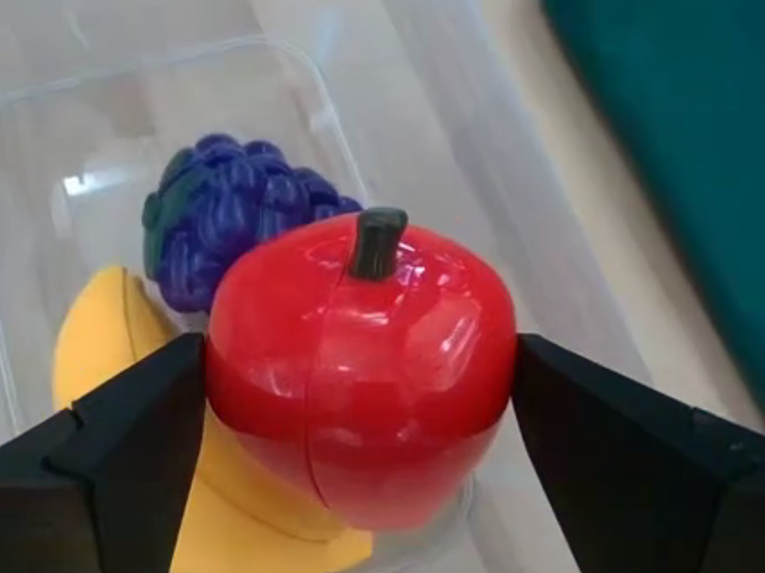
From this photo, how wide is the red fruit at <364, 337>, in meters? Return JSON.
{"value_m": 0.053}
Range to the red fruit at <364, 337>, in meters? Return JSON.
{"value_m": 0.091}
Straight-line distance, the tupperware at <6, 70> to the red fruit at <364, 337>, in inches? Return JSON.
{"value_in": 6.4}
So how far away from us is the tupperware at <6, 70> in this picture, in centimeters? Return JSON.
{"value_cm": 18.7}
